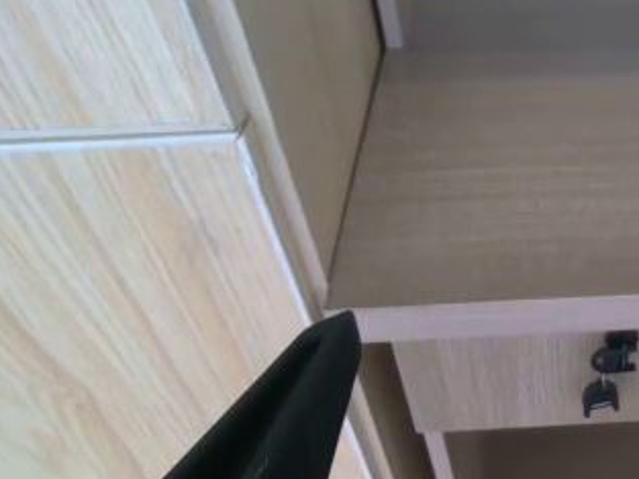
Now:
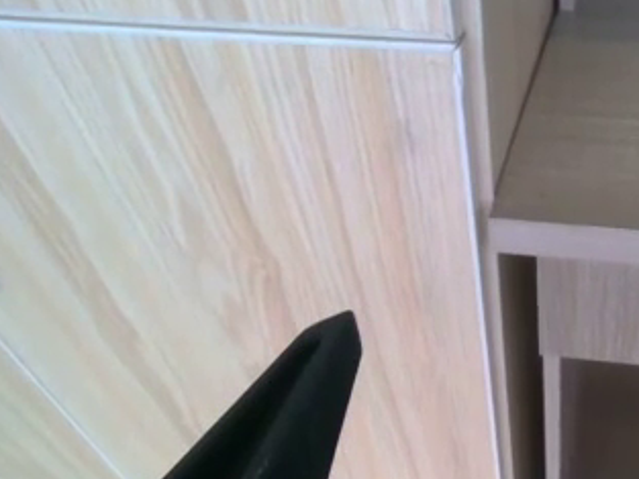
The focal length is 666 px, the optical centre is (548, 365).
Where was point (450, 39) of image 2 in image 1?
[228, 128]
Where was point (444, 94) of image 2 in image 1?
[237, 187]
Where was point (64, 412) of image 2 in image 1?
out of view
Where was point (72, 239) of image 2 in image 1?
out of view
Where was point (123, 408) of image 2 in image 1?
out of view
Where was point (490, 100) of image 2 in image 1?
[301, 180]
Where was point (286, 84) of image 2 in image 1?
[39, 196]
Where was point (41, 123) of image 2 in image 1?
out of view
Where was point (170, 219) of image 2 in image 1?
out of view
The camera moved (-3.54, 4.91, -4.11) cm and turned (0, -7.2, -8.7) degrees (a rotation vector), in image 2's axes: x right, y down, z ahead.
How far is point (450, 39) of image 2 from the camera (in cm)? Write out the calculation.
In image 1: (228, 128)
Lens distortion: small
Corrected for the turn = (228, 128) rotated by (0, 7.2, 8.7) degrees = (362, 102)
Disparity in x = 362 - 450 = -88 px
Pixels from centre = 362 - 548 = -186 px
Depth = (focal length · move right - pixels from centre · move ahead) / disparity = (666 · (-3.54) - (-186) · (-4.11)) / (-88) = (-2357.64 - 764.46) / (-88) = -3122.1 / (-88) = 35.5 cm
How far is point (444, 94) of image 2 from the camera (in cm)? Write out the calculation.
In image 1: (237, 187)
Lens distortion: small
Corrected for the turn = (237, 187) rotated by (0, 7.2, 8.7) degrees = (362, 158)
Disparity in x = 362 - 444 = -82 px
Pixels from centre = 362 - 548 = -186 px
Depth = (focal length · move right - pixels from centre · move ahead) / disparity = (666 · (-3.54) - (-186) · (-4.11)) / (-82) = (-2357.64 - 764.46) / (-82) = -3122.1 / (-82) = 38.1 cm
